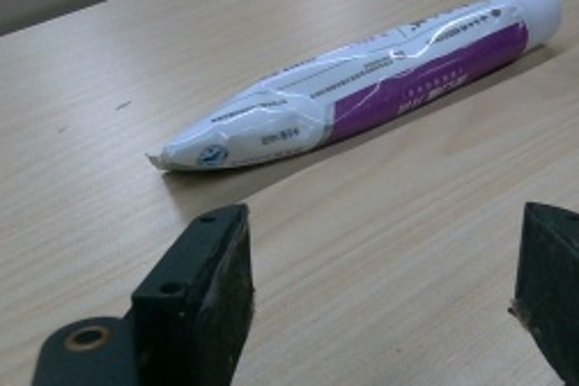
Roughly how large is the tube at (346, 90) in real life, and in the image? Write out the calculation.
Actual span ≈ 19.1 cm
Edge pixels: (153, 162), (558, 13)
Apparent span = √((558 − 153)² + (162 − 13)²) = 432 px
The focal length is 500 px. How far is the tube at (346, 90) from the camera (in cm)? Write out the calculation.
Distance from the camera = focal length × actual span ÷ apparent span = 500 × 19.1 ÷ 432 = 22.1 cm
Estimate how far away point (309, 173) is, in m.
0.20
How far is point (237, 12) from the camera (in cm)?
34.7
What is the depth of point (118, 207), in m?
0.20
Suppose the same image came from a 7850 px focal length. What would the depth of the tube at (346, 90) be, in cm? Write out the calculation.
Distance from the camera = focal length × actual span ÷ apparent span = 7850 × 19.1 ÷ 432 = 347.1 cm
